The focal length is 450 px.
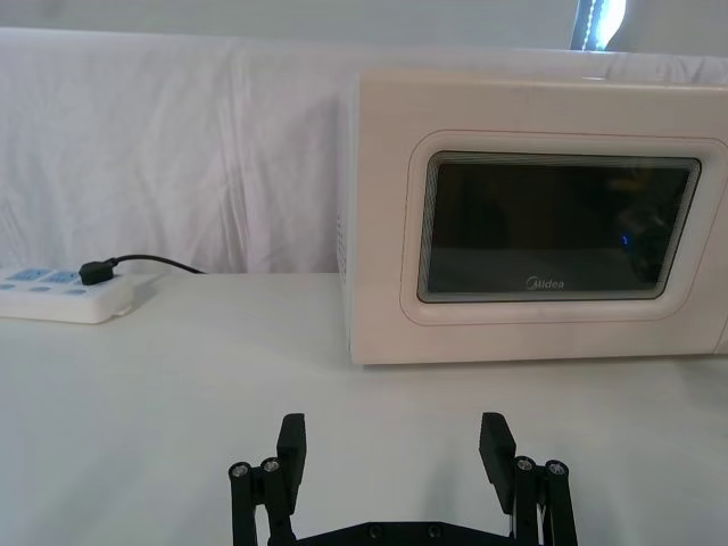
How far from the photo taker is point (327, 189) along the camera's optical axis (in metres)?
0.660

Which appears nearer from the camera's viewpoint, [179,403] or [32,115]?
[179,403]

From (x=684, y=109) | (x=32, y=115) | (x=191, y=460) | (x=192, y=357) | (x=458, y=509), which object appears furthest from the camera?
(x=32, y=115)

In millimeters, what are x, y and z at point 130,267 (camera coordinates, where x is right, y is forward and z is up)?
(-331, 625, 7)

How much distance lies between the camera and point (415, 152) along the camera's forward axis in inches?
12.62

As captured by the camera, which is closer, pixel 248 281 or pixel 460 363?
pixel 460 363

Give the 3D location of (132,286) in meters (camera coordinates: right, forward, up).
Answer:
(-0.270, 0.515, -0.015)

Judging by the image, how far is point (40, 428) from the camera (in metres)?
0.323

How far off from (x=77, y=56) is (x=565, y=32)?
80.0 centimetres

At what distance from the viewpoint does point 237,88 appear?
1.959 ft

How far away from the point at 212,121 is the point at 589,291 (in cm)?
50.9

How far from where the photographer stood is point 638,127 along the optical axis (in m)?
0.334

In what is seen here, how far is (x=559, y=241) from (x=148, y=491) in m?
0.348

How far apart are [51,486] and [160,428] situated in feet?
0.230

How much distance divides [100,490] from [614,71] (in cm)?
76.5

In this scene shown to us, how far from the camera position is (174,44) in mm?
577

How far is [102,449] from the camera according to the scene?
0.304m

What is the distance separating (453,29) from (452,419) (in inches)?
28.71

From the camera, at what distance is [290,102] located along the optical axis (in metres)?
0.611

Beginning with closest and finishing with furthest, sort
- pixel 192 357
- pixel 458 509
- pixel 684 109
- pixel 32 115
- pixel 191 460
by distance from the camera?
pixel 458 509 < pixel 191 460 < pixel 684 109 < pixel 192 357 < pixel 32 115

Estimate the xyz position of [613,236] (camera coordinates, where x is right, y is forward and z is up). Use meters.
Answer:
(0.207, 0.377, 0.031)

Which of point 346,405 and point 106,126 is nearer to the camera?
point 346,405

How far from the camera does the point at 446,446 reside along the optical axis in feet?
1.044
